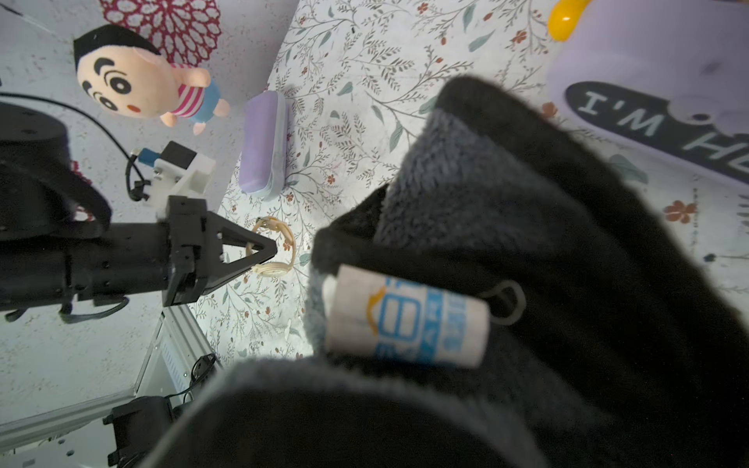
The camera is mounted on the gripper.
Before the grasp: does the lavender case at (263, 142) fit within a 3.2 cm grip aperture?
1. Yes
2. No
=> 2
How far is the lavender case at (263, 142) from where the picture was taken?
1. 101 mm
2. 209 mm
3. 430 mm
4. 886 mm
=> 3
